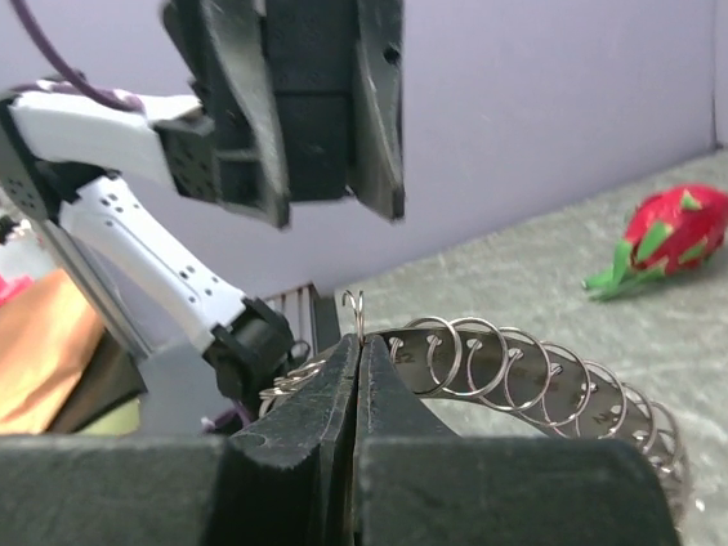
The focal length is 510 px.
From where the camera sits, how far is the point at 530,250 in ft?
2.432

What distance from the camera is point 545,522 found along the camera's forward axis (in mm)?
30

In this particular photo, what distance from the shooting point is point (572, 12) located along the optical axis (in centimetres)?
72.0

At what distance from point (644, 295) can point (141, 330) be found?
2.429 ft

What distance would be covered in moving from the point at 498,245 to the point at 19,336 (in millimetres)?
800

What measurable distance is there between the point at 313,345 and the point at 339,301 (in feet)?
0.370

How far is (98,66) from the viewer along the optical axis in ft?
2.158

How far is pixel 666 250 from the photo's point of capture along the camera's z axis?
21.89 inches

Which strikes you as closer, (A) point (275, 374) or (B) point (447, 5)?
(A) point (275, 374)

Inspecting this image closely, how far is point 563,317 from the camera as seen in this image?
1.951ft

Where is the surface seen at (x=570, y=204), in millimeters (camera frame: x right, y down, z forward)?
(351, -117, 851)

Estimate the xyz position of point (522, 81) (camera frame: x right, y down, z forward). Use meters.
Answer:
(0.238, -0.287, 0.755)

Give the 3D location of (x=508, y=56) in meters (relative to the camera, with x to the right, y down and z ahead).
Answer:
(0.211, -0.317, 0.735)

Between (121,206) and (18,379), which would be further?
(18,379)

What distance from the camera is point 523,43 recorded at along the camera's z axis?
730 mm

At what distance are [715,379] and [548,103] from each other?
19.06 inches

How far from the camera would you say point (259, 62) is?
202 mm

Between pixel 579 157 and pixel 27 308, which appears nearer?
pixel 579 157

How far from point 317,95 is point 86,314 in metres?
0.823

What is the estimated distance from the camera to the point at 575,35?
2.411 ft

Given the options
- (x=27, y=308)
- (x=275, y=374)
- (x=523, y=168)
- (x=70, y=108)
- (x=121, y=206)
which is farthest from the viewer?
(x=27, y=308)

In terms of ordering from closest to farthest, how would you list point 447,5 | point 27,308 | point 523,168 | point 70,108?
point 70,108
point 447,5
point 523,168
point 27,308

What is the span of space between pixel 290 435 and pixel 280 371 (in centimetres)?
51.2
